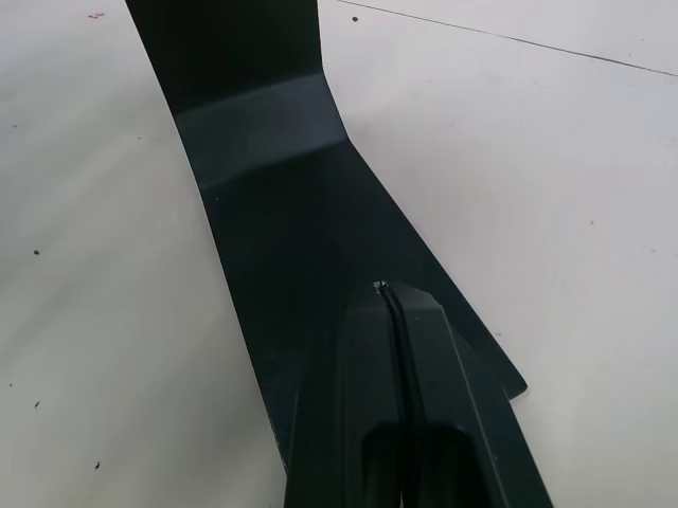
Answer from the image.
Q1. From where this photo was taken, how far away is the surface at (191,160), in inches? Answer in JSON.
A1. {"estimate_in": 5.3}

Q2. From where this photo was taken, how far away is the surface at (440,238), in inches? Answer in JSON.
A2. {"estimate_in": 5.0}

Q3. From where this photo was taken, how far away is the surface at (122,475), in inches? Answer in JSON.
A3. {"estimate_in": 3.7}

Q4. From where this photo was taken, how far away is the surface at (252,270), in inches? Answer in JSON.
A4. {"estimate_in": 4.6}

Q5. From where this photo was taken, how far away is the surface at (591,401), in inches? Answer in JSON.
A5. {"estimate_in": 3.9}

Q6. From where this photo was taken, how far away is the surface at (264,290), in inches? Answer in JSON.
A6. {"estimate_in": 4.5}

